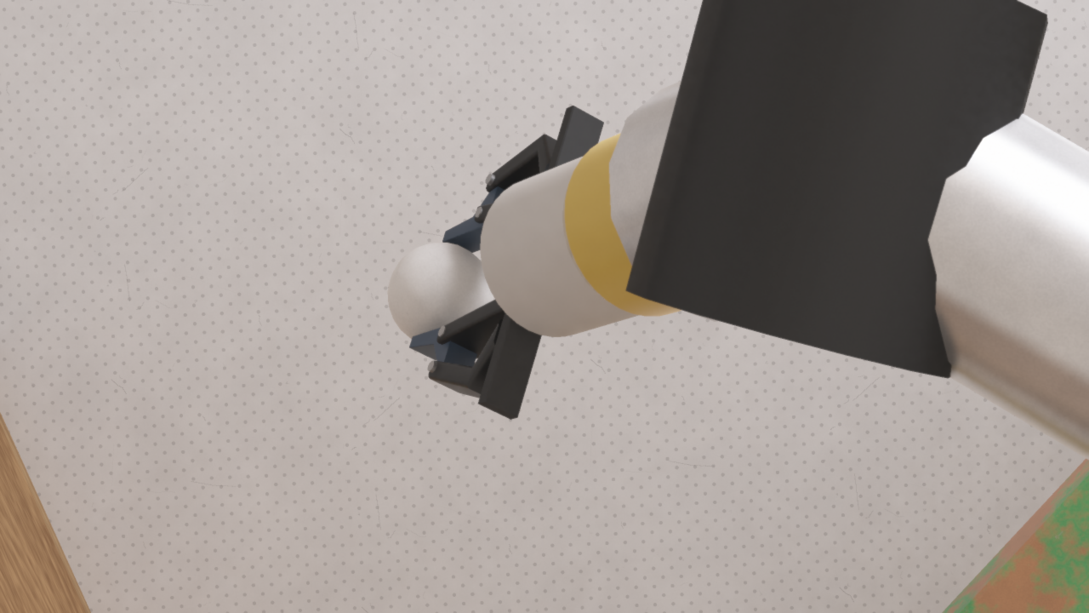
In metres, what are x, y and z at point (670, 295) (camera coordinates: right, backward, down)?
(0.039, -0.786, -0.004)

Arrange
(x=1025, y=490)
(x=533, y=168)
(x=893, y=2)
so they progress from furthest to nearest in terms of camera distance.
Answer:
(x=1025, y=490) > (x=533, y=168) > (x=893, y=2)

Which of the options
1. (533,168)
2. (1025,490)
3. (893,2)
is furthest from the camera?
(1025,490)

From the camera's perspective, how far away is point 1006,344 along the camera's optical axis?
0.777 metres

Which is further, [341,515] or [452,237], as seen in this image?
[341,515]

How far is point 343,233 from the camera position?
1.931m

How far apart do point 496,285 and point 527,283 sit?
0.020 m

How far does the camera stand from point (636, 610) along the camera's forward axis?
194.6 cm

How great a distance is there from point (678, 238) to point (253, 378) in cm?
118.2

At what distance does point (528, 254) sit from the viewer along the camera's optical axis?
916mm

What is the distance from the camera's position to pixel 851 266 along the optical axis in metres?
0.765

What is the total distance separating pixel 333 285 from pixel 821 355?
14.82 inches

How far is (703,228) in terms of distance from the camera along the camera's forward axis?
2.558 feet

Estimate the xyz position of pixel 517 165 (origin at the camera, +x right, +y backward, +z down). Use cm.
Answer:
(-1.1, -99.8, -5.5)

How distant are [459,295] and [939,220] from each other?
28.4 centimetres

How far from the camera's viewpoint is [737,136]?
0.775 metres

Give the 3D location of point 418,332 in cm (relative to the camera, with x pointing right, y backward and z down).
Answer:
(-5.1, -101.6, 1.0)

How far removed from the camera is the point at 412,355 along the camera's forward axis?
193.6 centimetres

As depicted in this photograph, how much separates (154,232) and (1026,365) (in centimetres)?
123.9

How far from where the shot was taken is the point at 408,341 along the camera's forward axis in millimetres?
1936

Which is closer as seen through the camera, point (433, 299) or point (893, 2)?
point (893, 2)

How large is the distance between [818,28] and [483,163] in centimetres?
117.1
